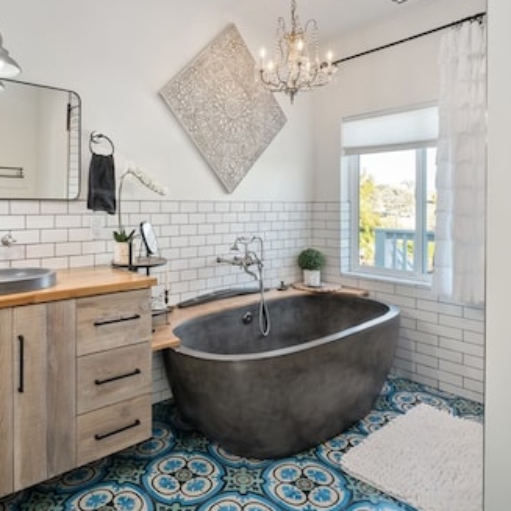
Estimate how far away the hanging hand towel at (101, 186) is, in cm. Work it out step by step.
Edges: (102, 153), (102, 211)
Physical size ≈ 33.8 cm
Size in pixels = 211 - 153 = 58 px
Focal length ≈ 410 px
Depth = focal length · physical size / size in pixels = 410 · 33.8 / 58 = 238.9 cm
